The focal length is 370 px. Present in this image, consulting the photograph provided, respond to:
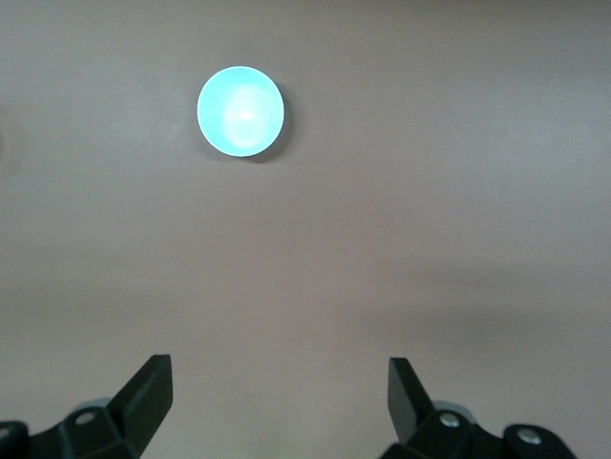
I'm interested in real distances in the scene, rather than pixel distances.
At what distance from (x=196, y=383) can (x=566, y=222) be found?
64.1 cm

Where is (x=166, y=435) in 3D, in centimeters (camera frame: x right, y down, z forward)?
(-24.3, 35.1, 62.9)

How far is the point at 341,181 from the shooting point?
0.557 metres

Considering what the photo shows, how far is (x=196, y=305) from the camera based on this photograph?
592 millimetres

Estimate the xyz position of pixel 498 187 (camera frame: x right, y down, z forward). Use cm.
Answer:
(28.7, -6.5, 55.2)

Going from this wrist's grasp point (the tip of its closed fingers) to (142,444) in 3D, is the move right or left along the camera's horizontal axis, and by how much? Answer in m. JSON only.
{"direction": "left", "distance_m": 0.044}

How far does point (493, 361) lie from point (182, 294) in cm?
51.2

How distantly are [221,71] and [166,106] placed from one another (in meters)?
0.109

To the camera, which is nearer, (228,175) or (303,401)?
(228,175)

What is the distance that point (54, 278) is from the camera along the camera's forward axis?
59.1cm

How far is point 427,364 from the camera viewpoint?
59.7cm

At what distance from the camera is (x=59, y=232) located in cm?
57.9

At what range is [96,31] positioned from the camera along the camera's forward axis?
1.751 ft

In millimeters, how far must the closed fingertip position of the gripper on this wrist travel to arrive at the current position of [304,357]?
460

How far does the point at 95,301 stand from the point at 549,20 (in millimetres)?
802

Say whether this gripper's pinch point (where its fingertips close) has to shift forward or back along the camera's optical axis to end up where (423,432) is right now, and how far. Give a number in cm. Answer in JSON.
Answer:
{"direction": "back", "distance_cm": 6.4}

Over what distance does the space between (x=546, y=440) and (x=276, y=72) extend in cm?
53.8

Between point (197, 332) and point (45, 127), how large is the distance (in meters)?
0.391

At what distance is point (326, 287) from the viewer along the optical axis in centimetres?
58.2

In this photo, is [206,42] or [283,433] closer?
[206,42]

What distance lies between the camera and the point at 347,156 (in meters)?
0.551

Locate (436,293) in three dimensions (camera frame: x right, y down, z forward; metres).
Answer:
(0.202, 0.097, 0.579)

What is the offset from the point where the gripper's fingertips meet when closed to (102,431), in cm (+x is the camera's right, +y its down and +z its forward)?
(-4.6, -0.4, -6.3)

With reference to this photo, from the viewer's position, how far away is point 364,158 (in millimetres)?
551

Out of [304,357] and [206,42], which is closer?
[206,42]
